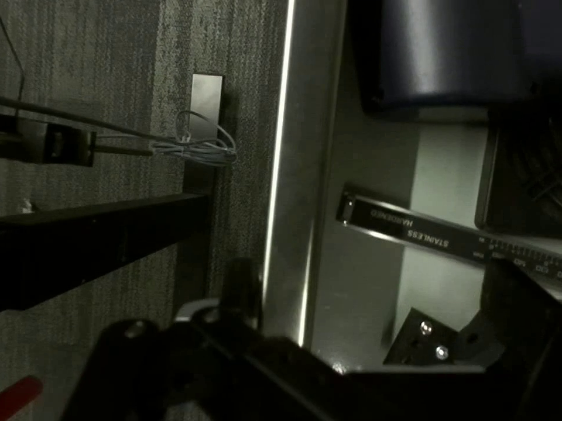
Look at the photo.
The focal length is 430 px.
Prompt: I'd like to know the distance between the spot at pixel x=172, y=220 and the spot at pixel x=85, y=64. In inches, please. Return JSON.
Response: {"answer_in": 22}

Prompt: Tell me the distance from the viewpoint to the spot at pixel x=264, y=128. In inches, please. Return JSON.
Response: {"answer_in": 40}

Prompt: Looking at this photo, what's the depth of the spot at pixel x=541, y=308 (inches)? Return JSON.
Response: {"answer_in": 5}

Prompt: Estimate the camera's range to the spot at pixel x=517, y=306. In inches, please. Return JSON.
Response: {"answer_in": 5}

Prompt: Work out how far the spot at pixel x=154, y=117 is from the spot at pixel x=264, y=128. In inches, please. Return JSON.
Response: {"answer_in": 11}

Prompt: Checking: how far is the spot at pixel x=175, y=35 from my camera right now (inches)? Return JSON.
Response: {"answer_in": 40}

